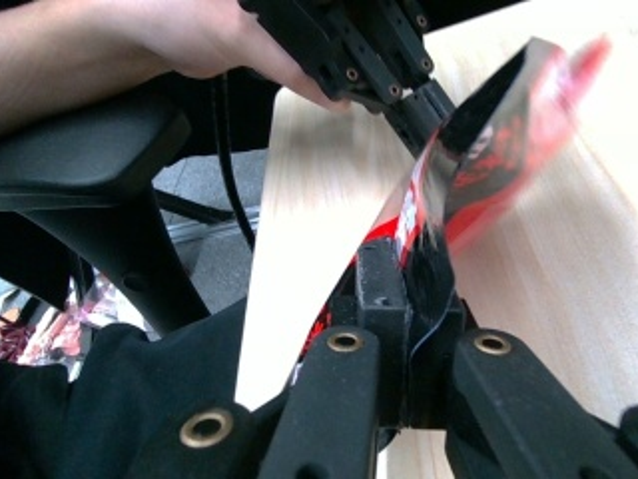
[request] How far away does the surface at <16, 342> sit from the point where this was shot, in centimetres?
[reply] 141.3 cm
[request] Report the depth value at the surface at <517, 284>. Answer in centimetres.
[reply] 18.2 cm
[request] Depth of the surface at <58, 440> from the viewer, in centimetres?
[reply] 25.2 cm
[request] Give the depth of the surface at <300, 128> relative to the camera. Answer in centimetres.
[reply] 32.2 cm
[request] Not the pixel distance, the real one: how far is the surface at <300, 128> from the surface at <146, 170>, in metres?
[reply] 0.115 m
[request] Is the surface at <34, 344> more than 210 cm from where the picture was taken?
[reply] No
